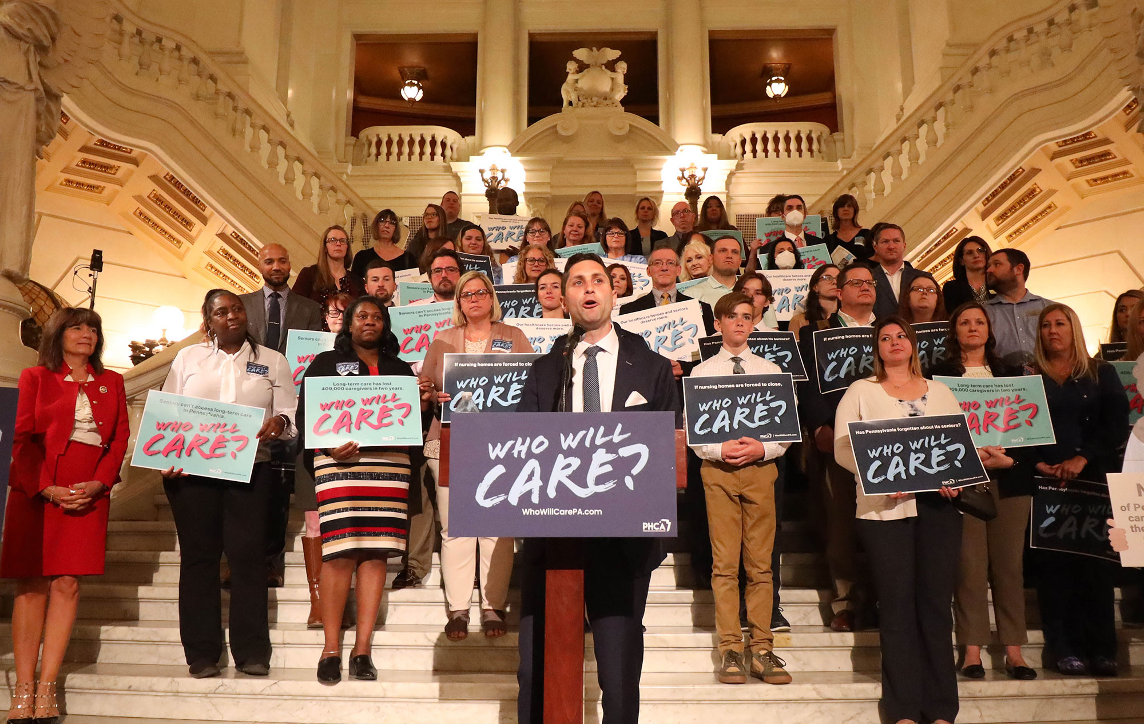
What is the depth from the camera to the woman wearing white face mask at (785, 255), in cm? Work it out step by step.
Opposite edges: (766, 266), (803, 267)
True size across the view ≈ 27.8 cm
Size in pixels = √((803 − 766)² + (267 − 266)²) = 37 px
Focal length ≈ 980 px
Depth = focal length × true size ÷ size in pixels = 980 × 27.8 ÷ 37 = 736.3 cm
